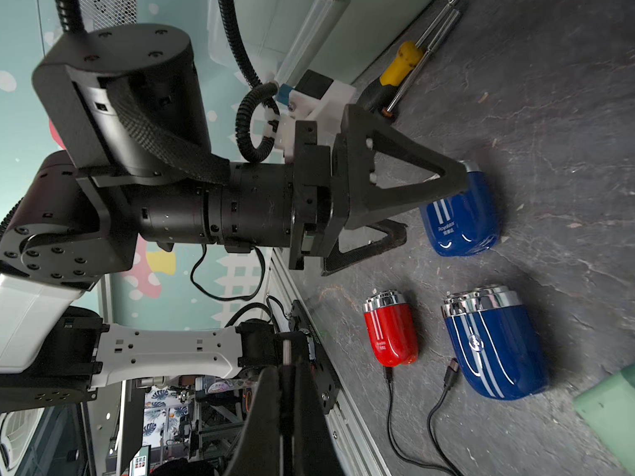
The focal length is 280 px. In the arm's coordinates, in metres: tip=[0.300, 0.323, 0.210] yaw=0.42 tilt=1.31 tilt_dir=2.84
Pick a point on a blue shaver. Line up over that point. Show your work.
Blue shaver: at (493, 336)
Where the gripper would land: (615, 358)
Offset right in the image ≈ -0.045 m
Offset up in the image ≈ 0.007 m
Image right, in the arm's axes = (cos(yaw), sin(yaw)) = (cos(0.42), sin(0.42)) = (0.913, 0.408)
Image up, in the arm's axes = (-sin(yaw), cos(yaw)) = (-0.408, 0.913)
Move = offset right × image right + offset up × image up = -0.045 × (0.913, 0.408) + 0.007 × (-0.408, 0.913) = (-0.044, -0.012) m
Goal = tip + move = (0.300, 0.323) + (-0.044, -0.012) = (0.256, 0.311) m
Distance to move = √((-0.044)² + (-0.012)²) = 0.046 m
Lined up already (within 0.02 m)? 0.046 ≥ 0.02, so no
